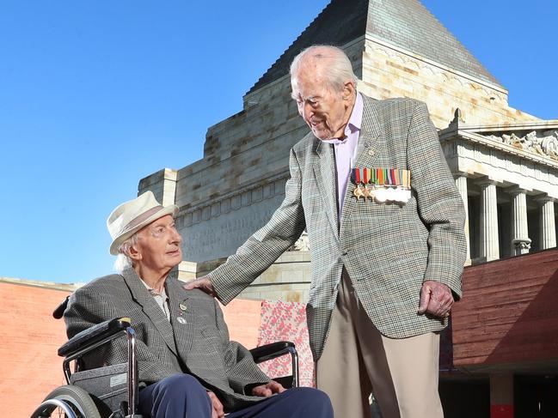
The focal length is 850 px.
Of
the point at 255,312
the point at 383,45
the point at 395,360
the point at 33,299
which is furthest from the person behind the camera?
the point at 383,45

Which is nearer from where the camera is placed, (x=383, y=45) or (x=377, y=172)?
(x=377, y=172)

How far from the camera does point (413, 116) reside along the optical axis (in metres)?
3.83

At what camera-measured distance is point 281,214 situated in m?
4.25

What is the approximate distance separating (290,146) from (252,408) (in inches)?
997

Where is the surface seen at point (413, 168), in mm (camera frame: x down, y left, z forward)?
(-177, -586, 3736)

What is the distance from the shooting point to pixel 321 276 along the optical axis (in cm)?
379

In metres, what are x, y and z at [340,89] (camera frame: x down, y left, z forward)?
(-0.53, -0.27, 3.77)

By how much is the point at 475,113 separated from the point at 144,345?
30137mm

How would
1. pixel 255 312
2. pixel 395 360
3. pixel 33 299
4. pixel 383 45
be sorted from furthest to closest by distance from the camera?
pixel 383 45
pixel 255 312
pixel 33 299
pixel 395 360

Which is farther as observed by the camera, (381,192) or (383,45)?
(383,45)

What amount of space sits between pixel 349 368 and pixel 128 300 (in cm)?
103

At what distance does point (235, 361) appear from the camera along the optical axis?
13.1 feet

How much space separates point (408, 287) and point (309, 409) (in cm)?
65

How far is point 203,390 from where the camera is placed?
323cm

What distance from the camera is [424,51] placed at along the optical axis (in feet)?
111

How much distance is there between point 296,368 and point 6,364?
18.8 feet

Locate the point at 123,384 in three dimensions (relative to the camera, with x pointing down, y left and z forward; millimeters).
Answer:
(700, 618, 3396)

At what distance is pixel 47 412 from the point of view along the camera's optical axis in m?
3.83

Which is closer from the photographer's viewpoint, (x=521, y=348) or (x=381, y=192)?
(x=381, y=192)

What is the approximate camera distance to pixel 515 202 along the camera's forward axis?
28188 mm

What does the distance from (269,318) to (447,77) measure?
2170cm

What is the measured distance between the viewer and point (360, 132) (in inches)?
152
